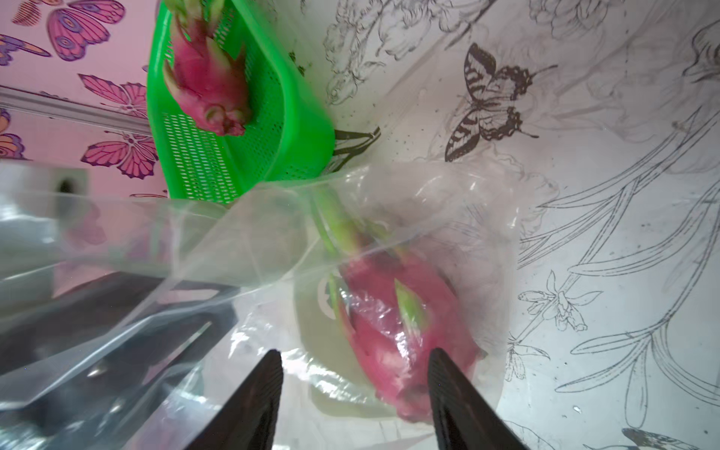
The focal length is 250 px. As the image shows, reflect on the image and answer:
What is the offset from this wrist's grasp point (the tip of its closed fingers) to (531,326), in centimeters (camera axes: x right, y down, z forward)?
(13.3, 2.3, 9.4)

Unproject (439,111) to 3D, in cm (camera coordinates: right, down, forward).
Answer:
(7.7, -9.1, 22.6)

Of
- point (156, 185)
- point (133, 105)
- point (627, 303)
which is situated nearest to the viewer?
point (627, 303)

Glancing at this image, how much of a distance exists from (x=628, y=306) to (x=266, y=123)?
0.419 meters

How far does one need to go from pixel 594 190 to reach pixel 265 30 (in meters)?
0.281

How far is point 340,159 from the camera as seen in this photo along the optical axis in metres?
0.298

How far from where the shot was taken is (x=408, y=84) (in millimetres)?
244

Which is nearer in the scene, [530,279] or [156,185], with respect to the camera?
[530,279]

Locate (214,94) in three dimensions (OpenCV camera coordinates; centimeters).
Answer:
(-18.4, -15.6, 33.3)

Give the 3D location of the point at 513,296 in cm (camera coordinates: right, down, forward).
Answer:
(12.4, 5.4, 19.6)

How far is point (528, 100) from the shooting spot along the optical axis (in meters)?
0.187

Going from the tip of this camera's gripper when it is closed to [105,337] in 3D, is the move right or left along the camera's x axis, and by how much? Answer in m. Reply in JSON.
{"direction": "left", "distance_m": 0.113}

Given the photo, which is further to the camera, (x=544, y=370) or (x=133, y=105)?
(x=133, y=105)

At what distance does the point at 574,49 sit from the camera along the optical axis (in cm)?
17.0

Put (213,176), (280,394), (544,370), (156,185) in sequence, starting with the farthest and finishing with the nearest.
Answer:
(156,185), (213,176), (544,370), (280,394)

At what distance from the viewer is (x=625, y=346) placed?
0.523 feet

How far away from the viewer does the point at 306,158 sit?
0.252 metres

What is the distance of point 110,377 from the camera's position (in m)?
0.119

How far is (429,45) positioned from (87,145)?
2.729 feet

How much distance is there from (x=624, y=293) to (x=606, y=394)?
6.4 centimetres

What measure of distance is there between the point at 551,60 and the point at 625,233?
0.119 meters

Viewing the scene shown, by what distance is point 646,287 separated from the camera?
15.3cm

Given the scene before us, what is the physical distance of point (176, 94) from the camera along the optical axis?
32.7cm

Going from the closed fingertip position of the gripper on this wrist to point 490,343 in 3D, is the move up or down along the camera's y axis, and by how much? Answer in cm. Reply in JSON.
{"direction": "down", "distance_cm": 4.3}

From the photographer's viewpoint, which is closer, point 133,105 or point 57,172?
point 57,172

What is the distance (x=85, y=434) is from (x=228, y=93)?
344 millimetres

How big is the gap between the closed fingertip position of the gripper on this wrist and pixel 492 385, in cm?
17.5
